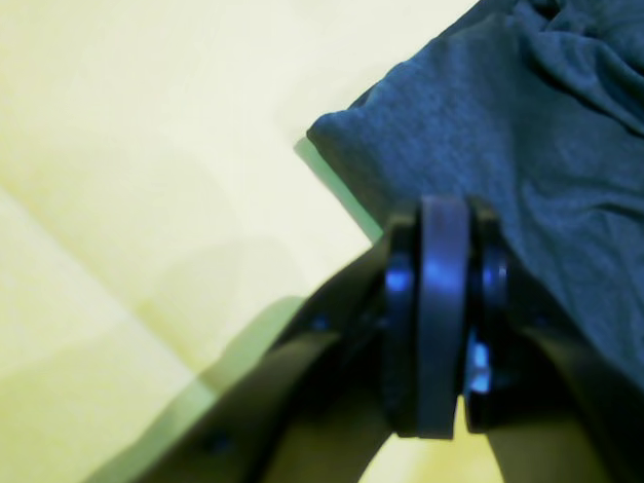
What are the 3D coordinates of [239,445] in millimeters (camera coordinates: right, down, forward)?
(-9, 22, 63)

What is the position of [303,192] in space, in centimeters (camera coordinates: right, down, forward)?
(-0.5, -1.5, 18.0)

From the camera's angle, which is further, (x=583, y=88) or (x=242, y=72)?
(x=583, y=88)

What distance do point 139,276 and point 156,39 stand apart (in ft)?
0.230

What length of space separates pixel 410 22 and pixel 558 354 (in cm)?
19.6

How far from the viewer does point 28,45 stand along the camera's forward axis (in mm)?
156

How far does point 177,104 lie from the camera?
170 millimetres

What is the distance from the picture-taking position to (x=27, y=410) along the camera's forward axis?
4.98 inches

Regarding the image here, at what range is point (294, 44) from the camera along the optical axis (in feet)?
0.650

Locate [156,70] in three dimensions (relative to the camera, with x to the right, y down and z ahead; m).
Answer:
(-0.044, -0.047, 0.170)

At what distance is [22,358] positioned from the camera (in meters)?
0.130

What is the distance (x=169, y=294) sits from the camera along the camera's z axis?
151 millimetres

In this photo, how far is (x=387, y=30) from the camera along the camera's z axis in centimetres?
22.6

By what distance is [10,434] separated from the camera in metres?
0.124

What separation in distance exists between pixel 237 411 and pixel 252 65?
0.141 meters

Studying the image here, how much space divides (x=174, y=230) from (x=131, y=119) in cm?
3.2

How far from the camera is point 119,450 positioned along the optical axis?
13.0 centimetres

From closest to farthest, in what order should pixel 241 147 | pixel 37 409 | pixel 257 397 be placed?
1. pixel 257 397
2. pixel 37 409
3. pixel 241 147

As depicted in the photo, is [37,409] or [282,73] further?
[282,73]

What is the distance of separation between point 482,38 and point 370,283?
191 mm

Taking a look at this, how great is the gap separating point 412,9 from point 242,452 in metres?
0.218

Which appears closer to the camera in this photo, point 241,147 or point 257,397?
point 257,397

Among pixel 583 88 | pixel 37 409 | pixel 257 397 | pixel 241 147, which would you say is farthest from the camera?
pixel 583 88
